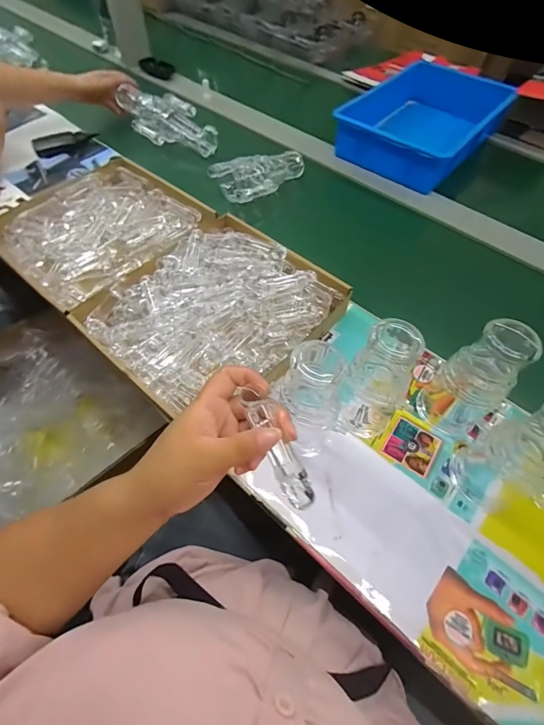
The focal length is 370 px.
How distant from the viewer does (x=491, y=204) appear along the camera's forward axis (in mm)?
1087

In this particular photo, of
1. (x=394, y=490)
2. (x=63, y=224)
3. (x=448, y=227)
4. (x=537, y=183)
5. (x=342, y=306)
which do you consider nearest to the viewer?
(x=394, y=490)

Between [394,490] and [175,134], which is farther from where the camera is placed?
[175,134]

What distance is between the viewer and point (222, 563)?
0.478 metres

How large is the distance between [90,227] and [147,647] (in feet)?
2.023

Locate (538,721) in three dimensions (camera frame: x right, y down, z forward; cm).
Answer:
(25.1, 33.8, 35.3)

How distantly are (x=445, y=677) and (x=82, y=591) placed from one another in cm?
35.3

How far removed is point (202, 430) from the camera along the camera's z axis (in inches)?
10.49

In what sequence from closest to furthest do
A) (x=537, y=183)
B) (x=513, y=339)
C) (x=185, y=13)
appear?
(x=513, y=339), (x=537, y=183), (x=185, y=13)

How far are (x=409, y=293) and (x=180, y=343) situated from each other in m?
0.692

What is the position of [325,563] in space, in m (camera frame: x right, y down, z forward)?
(0.061, 0.228, 0.423)

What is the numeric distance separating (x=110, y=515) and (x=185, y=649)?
0.347ft

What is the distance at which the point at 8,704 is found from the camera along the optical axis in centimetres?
19.9

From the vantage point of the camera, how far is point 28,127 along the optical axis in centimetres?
90.7

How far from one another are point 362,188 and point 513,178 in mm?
469

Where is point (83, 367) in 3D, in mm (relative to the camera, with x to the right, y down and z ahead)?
(-379, 10, 755)

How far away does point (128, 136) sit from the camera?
0.925m

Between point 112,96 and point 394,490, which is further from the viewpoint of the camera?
point 112,96

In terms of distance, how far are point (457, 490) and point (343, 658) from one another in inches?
8.95

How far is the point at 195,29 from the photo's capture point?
133.4 centimetres

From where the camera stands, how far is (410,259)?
942 millimetres

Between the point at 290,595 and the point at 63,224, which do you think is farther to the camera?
the point at 63,224

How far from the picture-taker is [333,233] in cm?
97.9
